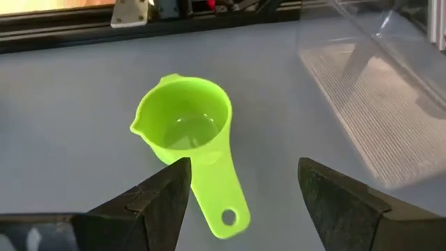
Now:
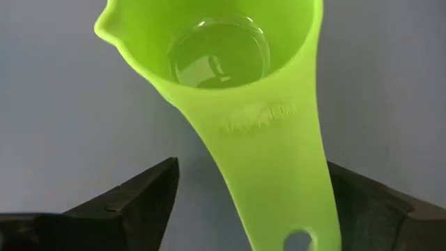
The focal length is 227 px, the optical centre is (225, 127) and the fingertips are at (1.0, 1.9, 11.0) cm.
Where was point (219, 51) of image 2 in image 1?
[194, 132]
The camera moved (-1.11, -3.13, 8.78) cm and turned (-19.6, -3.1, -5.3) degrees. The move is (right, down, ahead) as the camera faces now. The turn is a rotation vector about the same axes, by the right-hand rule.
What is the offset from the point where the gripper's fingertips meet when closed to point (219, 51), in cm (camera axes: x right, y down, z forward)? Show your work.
In image 1: (194, 132)
Lens distortion: small
Without the rotation = (194, 132) rotated by (19.6, 3.1, 5.3) degrees = (209, 50)
Shift in x = 209 − 219 = -10 px
Pixels from centre = 209 − 225 = -16 px
Depth = (focal length × move right − pixels from centre × move ahead) / shift = (227 × (-1.11) − (-16) × 8.78) / (-10) = (-251.97 − (-140.48)) / (-10) = -111.49 / (-10) = 11.1 cm
Right of the camera = (x − centre x) × depth / focal length = (219 − 225) × 11.1 / 227 = -0.3 cm
Down from the camera = (y − centre y) × depth / focal length = (51 − 127) × 11.1 / 227 = -3.7 cm
Offset = (right, down, depth) − fingertips = (-0.3, -3.7, 11.1) − (1.0, 1.9, 11.0) = (-1.3, -5.6, 0.1) cm
Is that point where the fingertips would close? no
